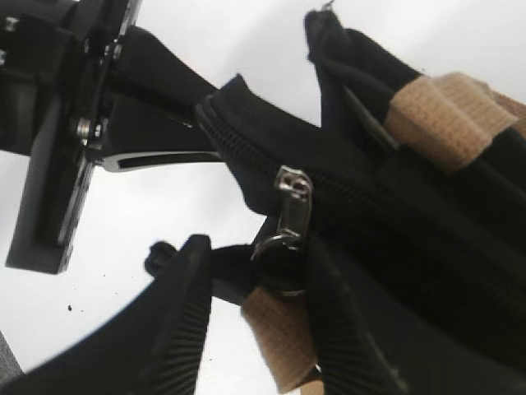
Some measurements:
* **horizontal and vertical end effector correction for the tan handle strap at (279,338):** 0.5cm right; 0.9cm down
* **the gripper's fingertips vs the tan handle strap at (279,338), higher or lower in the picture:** higher
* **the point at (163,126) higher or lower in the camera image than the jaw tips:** higher
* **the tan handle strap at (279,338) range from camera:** 10.8cm
